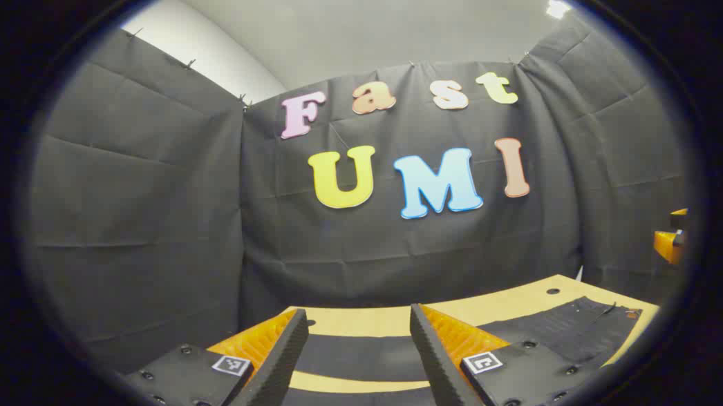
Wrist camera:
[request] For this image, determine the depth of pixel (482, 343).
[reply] about 64 mm
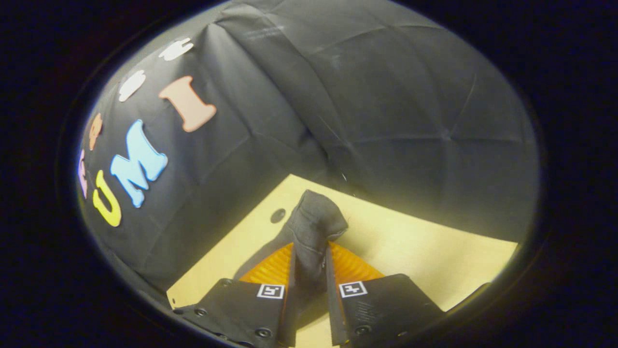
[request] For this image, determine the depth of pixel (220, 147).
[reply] about 546 mm
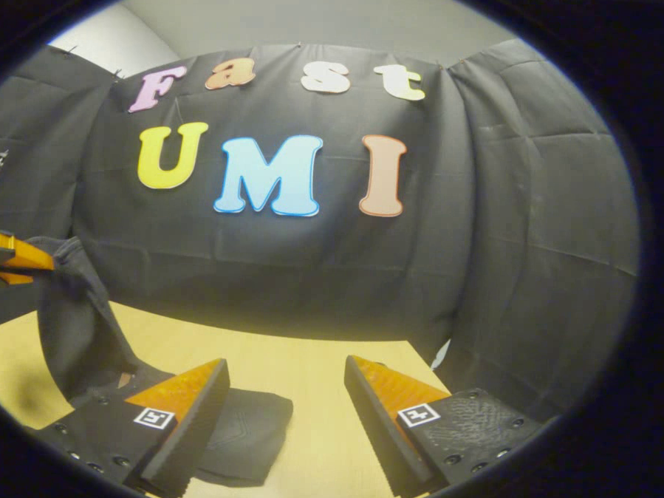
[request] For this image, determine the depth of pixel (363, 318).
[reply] about 783 mm
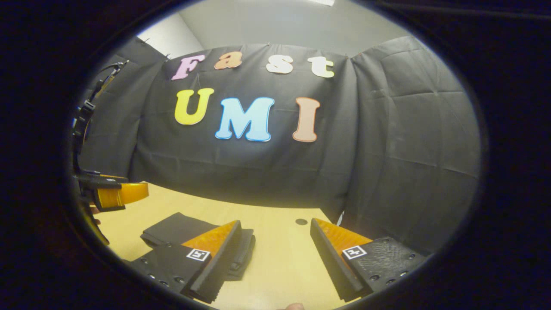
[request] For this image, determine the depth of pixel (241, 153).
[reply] about 786 mm
